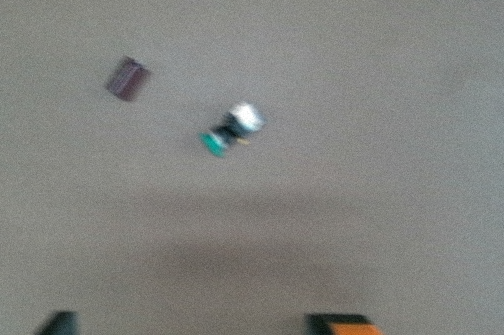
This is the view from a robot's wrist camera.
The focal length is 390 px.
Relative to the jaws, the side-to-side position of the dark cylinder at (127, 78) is 105 mm left.
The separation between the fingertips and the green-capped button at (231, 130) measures 369 mm.
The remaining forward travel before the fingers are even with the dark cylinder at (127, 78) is 358 mm.
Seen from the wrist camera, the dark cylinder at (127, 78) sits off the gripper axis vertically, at 151 mm up.
